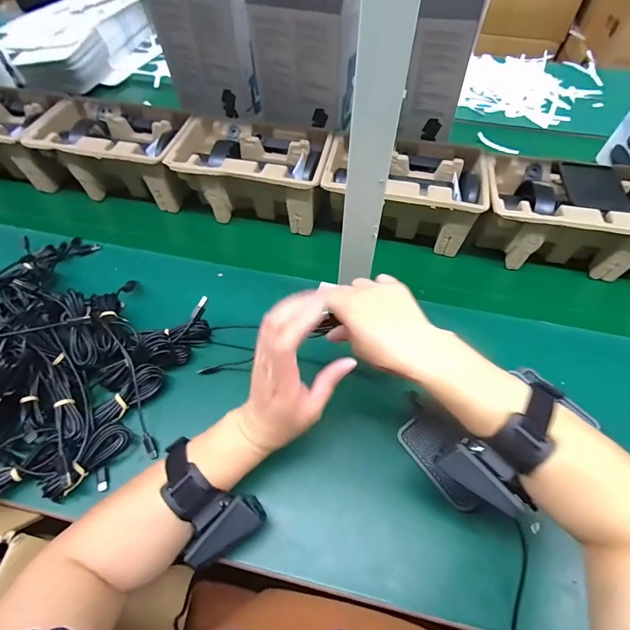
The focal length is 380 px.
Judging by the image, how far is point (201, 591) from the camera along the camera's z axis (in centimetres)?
47.8

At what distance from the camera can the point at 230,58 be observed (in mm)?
654

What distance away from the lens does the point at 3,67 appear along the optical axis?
76.3cm

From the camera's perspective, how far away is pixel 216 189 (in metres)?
0.567

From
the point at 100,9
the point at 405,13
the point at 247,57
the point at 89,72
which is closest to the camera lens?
the point at 405,13

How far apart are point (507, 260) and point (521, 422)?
0.359 m

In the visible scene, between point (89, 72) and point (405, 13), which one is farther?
point (89, 72)

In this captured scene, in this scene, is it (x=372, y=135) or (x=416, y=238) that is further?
(x=416, y=238)

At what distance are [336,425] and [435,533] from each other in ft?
0.498

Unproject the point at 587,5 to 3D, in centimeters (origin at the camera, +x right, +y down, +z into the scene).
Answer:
(107.1, -121.2, 145.2)

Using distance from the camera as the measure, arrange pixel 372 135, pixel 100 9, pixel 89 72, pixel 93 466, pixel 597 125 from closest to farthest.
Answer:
pixel 372 135 < pixel 93 466 < pixel 597 125 < pixel 89 72 < pixel 100 9

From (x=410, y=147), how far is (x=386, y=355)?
0.391m

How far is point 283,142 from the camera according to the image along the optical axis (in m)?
0.612

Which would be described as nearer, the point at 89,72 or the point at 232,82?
the point at 232,82

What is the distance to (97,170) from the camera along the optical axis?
1.950 feet

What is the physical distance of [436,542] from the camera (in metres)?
0.398

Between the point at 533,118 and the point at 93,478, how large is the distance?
1001 mm

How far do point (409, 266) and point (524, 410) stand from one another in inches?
14.30

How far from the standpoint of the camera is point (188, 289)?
1.783 feet

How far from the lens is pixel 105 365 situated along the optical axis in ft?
1.463

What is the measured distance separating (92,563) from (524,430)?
34.8 cm

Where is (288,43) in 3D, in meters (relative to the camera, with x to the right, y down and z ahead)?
(-0.040, -0.422, 0.583)

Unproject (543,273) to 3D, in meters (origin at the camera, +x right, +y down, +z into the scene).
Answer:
(0.358, -0.065, 0.582)
